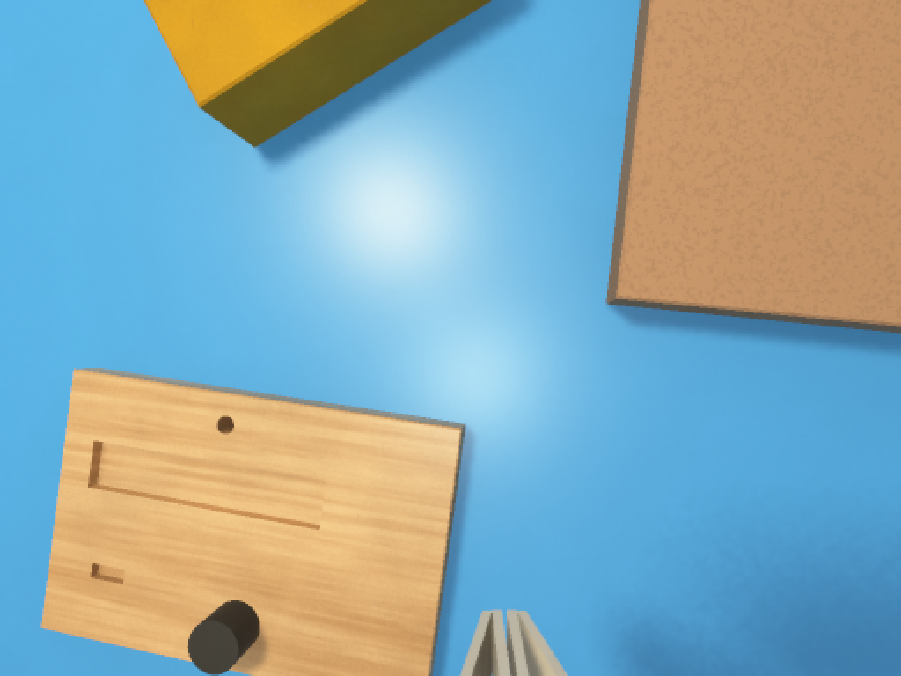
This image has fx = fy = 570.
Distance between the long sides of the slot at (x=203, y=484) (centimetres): 1.7
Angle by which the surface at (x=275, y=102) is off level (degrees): 90
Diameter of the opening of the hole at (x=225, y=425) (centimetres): 0.6
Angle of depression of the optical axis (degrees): 82
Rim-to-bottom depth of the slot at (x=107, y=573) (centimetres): 0.3
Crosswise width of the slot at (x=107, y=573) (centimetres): 0.5
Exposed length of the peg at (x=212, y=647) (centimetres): 1.5
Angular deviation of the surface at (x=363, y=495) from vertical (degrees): 90
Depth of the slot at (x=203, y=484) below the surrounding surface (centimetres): 0.4
